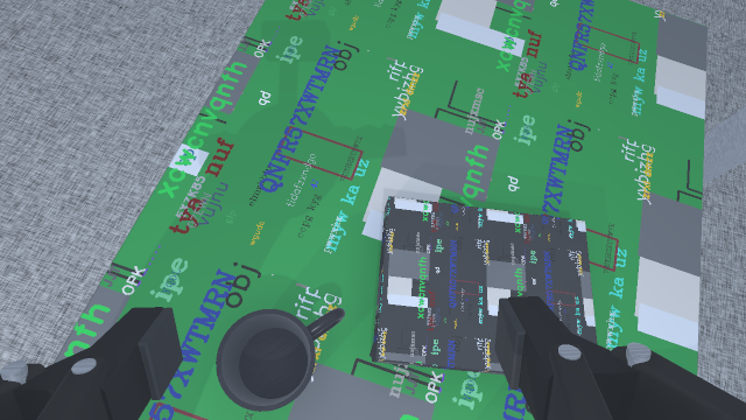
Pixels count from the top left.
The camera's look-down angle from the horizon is 67 degrees.
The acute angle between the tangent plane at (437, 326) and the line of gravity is 90 degrees.
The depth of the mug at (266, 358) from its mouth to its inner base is 6.0 cm.
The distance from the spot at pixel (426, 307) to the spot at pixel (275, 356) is 14.4 cm.
